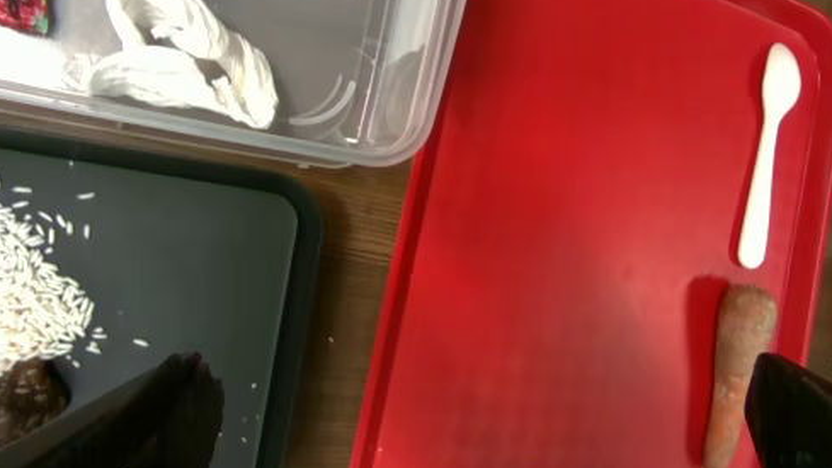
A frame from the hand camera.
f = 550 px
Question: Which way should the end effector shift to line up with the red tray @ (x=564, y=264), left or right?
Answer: right

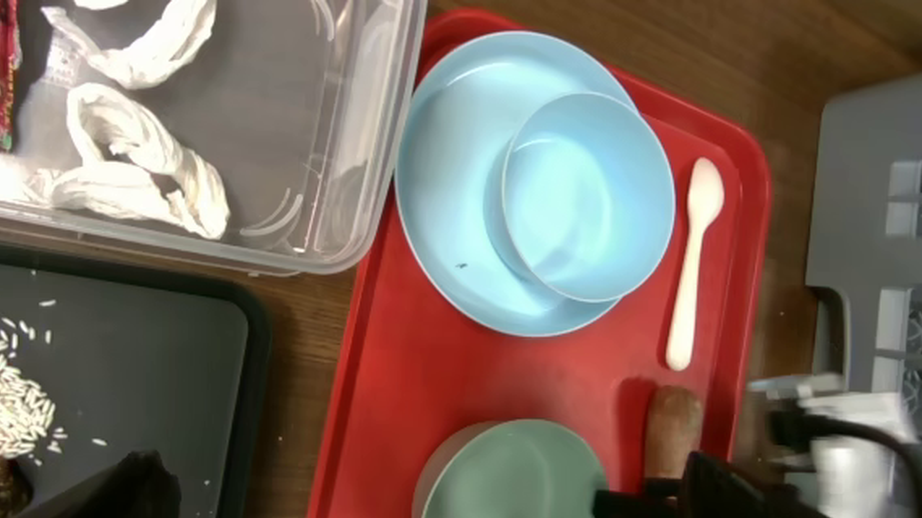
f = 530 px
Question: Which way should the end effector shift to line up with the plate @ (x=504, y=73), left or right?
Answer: right

